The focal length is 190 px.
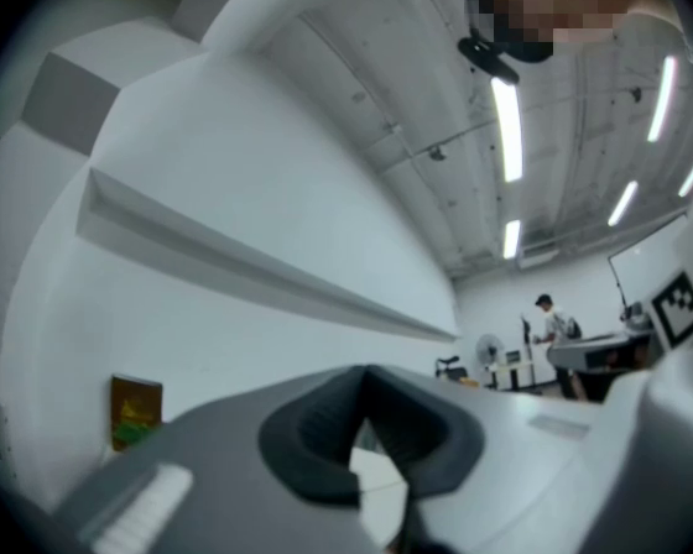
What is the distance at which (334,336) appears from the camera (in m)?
1.04

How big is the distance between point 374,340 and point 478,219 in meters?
2.90

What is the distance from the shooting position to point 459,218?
2746 mm

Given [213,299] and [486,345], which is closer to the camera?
[213,299]

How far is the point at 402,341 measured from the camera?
5.467 ft

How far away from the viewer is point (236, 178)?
0.63m

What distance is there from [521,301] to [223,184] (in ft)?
17.26

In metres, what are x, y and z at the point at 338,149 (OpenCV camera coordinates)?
(-0.084, -1.067, 1.371)

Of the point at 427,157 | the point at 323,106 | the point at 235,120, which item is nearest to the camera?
the point at 235,120

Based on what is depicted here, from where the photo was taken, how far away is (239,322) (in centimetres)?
67.4

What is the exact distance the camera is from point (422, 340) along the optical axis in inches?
81.79

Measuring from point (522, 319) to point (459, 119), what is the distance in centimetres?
400.4

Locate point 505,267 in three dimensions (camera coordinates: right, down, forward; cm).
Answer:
(394.8, -21.8, 370.8)

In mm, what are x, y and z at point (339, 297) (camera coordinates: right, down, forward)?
(-41, 123, 1114)

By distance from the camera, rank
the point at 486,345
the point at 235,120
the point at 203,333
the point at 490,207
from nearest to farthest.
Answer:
the point at 203,333, the point at 235,120, the point at 490,207, the point at 486,345

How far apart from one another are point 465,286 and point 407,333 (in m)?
3.48

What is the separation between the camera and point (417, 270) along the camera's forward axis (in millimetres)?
2107

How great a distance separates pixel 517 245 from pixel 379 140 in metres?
3.77

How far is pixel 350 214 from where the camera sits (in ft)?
4.05

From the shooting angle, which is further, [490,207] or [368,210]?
[490,207]

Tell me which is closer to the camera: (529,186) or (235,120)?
(235,120)

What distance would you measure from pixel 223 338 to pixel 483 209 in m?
3.48

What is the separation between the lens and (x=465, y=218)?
2.72 metres
